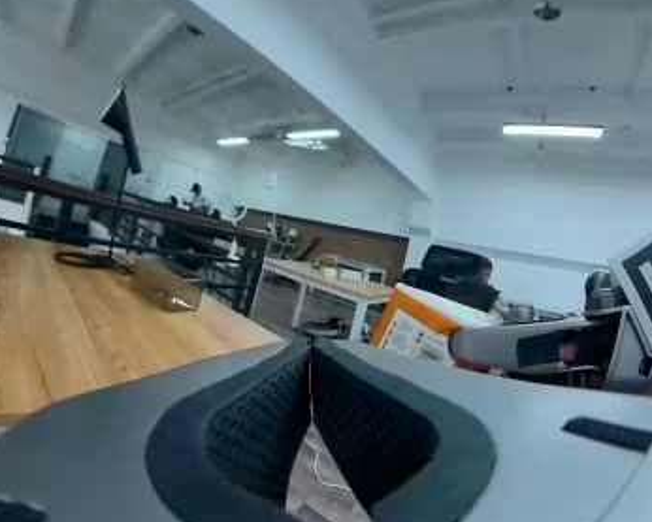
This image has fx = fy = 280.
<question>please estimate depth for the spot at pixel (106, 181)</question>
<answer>5.24 m</answer>
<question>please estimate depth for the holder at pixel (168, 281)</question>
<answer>0.75 m</answer>
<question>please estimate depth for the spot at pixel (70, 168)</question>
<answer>4.78 m</answer>
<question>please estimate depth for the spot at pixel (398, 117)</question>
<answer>3.33 m</answer>
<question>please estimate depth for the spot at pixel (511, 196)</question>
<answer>4.20 m</answer>
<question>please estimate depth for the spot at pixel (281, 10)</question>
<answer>1.58 m</answer>
